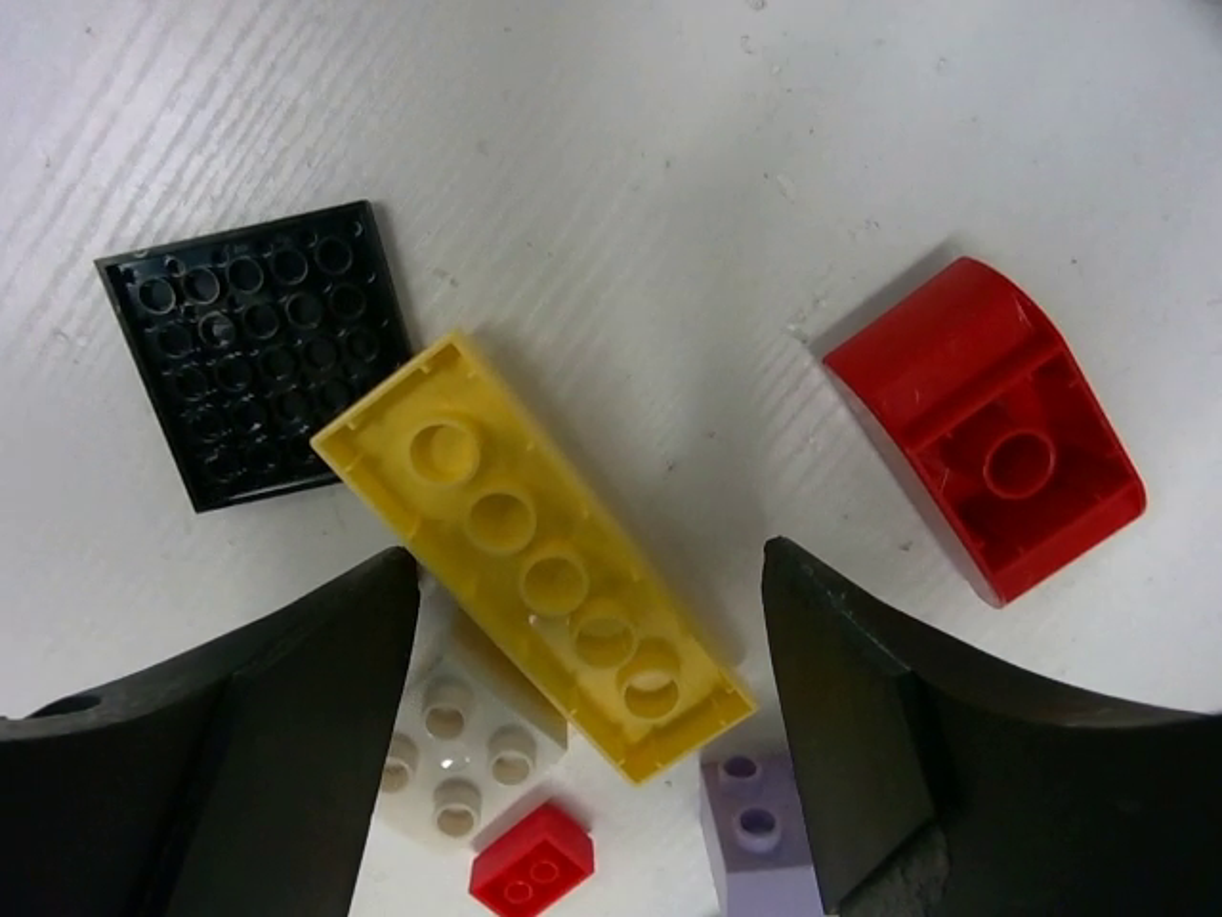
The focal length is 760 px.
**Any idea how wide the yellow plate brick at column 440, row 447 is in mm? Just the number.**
31

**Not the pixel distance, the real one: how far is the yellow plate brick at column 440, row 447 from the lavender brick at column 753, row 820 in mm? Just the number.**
97

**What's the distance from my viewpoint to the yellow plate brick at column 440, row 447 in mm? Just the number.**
134

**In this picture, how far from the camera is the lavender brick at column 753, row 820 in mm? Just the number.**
152

